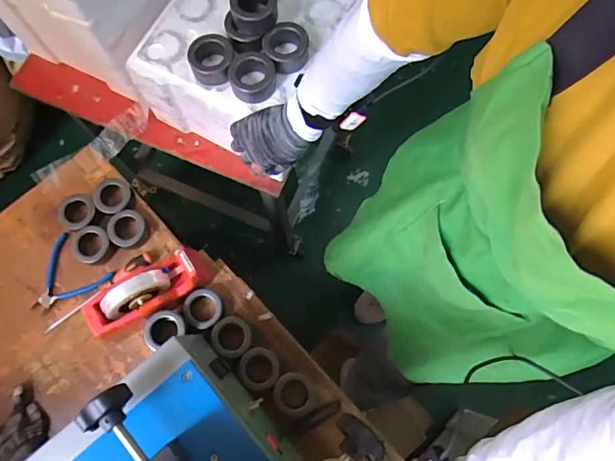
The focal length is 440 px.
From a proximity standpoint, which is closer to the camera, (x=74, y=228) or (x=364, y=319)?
(x=74, y=228)

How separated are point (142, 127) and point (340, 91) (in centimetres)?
49.2

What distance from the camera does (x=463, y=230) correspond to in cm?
50.0

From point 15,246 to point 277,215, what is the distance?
601 mm

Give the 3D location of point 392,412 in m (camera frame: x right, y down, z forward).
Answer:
(0.246, 0.533, 1.294)

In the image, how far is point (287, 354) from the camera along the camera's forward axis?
2.475 ft

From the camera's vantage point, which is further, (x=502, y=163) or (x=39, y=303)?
(x=39, y=303)

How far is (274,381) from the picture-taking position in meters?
0.710

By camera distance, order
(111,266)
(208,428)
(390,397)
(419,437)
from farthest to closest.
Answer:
1. (419,437)
2. (390,397)
3. (111,266)
4. (208,428)

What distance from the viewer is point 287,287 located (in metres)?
1.393

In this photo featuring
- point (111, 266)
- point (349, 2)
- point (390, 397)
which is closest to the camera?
point (349, 2)

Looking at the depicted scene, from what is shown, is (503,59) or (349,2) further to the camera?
(349,2)

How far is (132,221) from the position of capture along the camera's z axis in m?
0.783

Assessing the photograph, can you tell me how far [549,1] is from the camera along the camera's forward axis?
248 mm

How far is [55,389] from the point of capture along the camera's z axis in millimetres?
731

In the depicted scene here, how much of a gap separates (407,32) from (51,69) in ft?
2.587

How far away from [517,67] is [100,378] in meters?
0.747

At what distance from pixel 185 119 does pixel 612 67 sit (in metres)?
0.660

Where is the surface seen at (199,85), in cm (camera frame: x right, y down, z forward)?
(-16.5, -22.0, 65.4)

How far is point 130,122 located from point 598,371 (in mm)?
826

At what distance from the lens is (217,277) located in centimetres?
78.3

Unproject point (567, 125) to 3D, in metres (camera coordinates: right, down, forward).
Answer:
(0.150, -0.061, 0.263)

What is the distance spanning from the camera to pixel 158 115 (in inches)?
31.41
